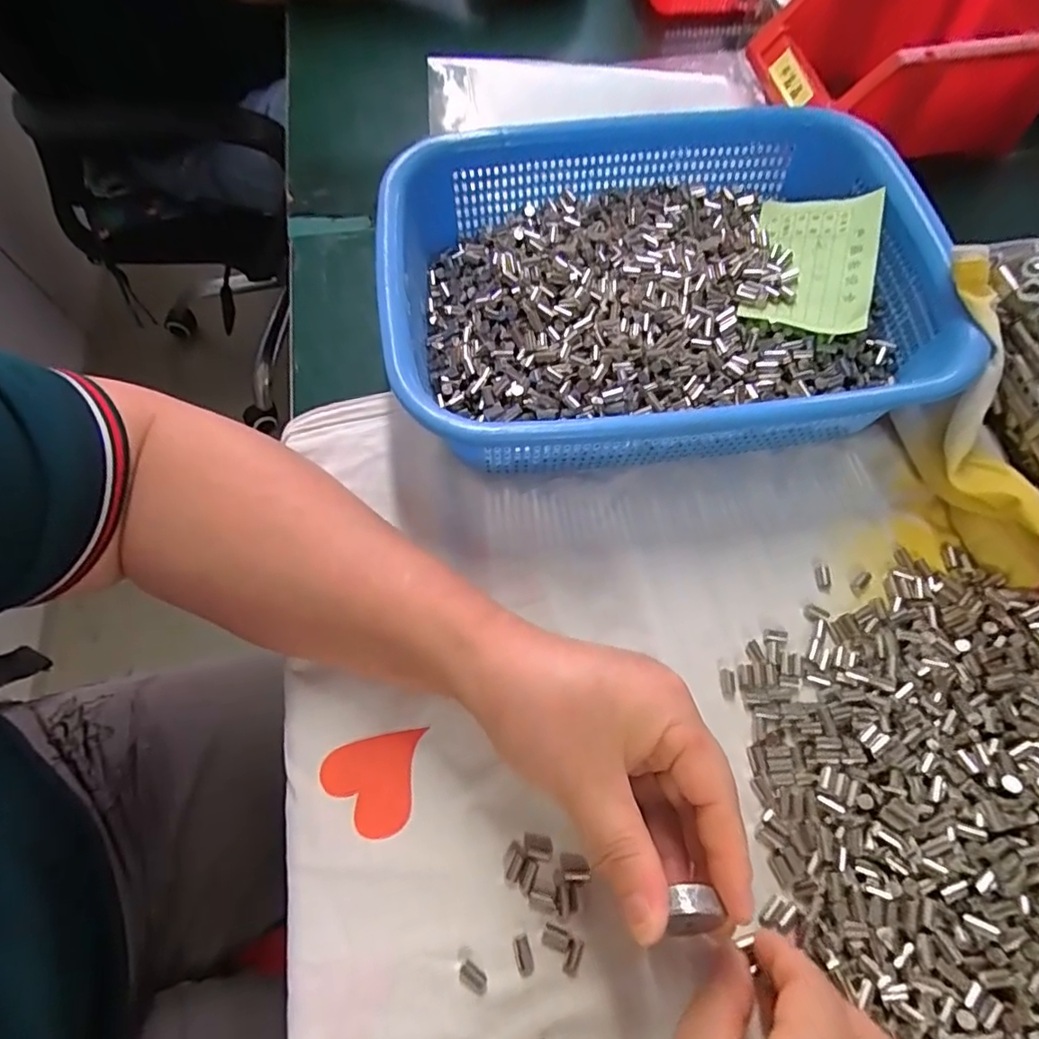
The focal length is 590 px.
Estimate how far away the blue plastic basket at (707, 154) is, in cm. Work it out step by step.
Edges: (378, 310), (953, 247)
True size ≈ 32.0 cm
Size in the image = √((953 - 378)² + (310 - 247)²) = 578 px
Depth = focal length · true size / size in the image = 590 · 32.0 / 578 = 32.7 cm
